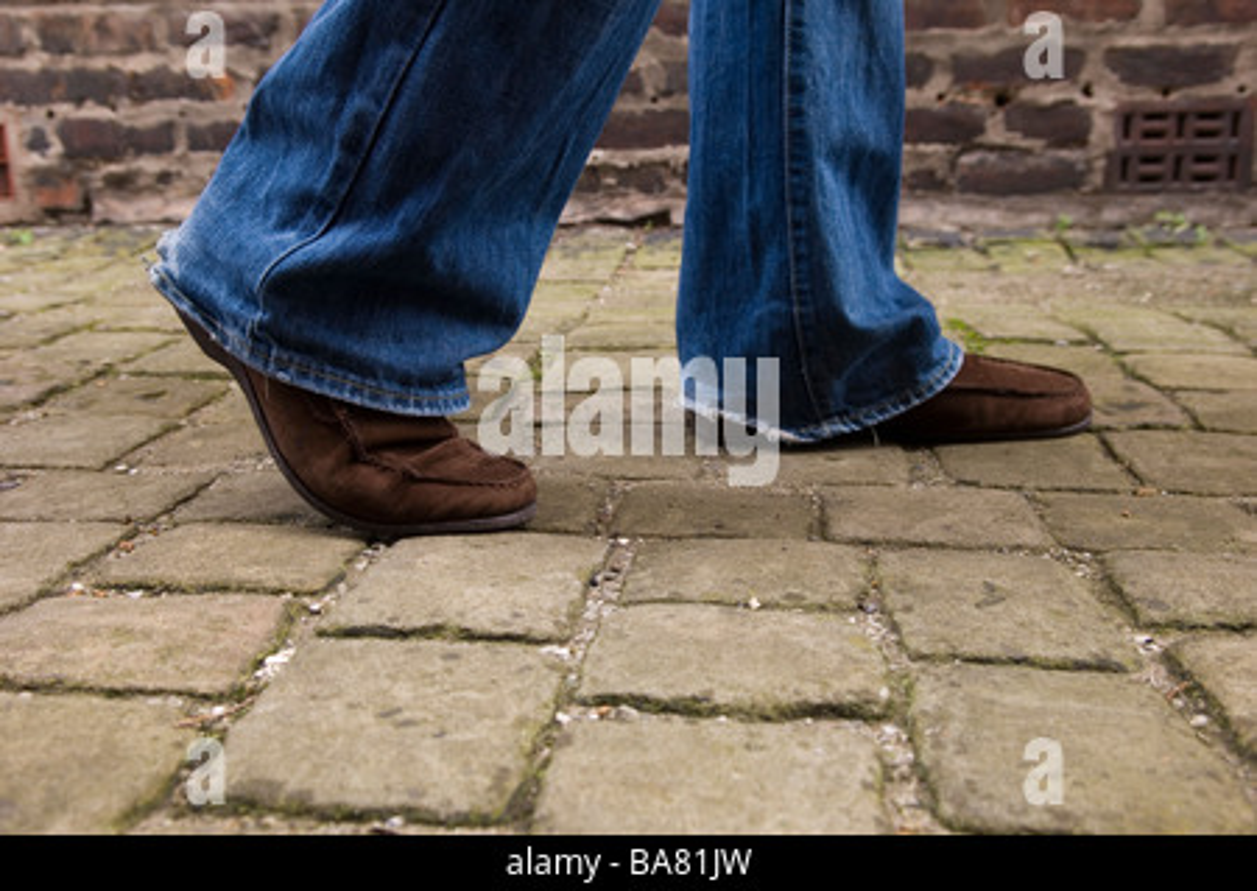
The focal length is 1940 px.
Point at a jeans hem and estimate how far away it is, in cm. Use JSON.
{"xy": [308, 372], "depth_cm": 142.2}
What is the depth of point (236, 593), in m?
1.359
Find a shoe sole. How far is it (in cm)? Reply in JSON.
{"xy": [314, 498], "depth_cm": 147.1}
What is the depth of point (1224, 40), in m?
3.012
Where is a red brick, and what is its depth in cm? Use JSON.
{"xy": [1006, 68], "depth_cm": 307.7}
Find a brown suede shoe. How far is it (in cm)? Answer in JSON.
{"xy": [381, 462], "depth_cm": 146.1}
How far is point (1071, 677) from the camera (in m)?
1.236
